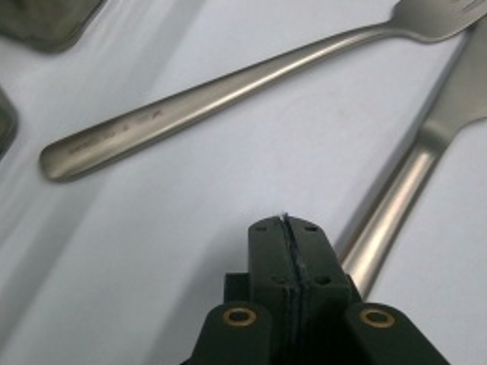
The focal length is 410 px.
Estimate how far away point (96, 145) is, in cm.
12.2
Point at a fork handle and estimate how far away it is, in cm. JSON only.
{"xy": [125, 134], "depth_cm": 12.4}
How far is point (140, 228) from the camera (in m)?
0.115
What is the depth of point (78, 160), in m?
0.119
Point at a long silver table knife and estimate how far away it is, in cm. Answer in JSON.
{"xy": [474, 87], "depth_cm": 13.9}
